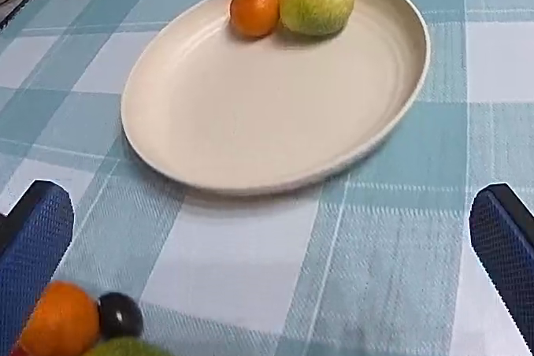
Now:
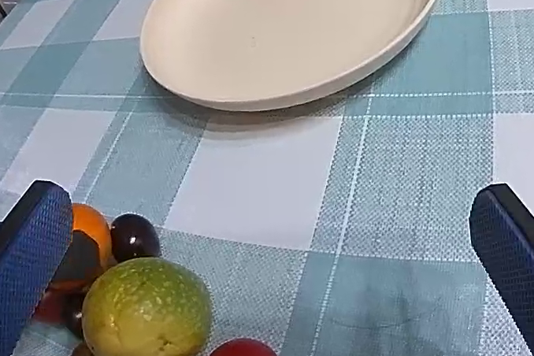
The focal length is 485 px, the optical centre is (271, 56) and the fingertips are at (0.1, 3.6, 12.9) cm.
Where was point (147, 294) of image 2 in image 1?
out of view
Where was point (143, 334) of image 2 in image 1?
out of view
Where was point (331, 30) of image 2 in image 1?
[311, 111]
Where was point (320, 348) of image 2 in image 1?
out of view
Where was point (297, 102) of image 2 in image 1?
[274, 190]
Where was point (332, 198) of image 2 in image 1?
[305, 286]
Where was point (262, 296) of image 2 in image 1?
out of view
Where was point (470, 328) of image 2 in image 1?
out of view
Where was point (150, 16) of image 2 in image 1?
[131, 79]
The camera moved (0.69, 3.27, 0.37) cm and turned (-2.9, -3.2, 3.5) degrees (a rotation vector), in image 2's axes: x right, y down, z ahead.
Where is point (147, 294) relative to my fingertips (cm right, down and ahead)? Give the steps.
Match in image 1: out of view, so can't triangulate
Estimated depth ≈ 15.7 cm
Right of the camera ≈ -4.5 cm
Down from the camera ≈ 8.7 cm
Offset = (right, down, depth) − fingertips = (-4.5, 8.7, 15.7) − (0.1, 3.6, 12.9) = (-4.6, 5.1, 2.8) cm
If I closed now, would that point be between the fingertips? no
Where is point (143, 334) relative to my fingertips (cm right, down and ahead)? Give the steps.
Match in image 1: out of view, so can't triangulate
Estimated depth ≈ 14.9 cm
Right of the camera ≈ -4.6 cm
Down from the camera ≈ 10.0 cm
Offset = (right, down, depth) − fingertips = (-4.6, 10.0, 14.9) − (0.1, 3.6, 12.9) = (-4.7, 6.4, 2.0) cm
If I closed now, would that point be between the fingertips? no
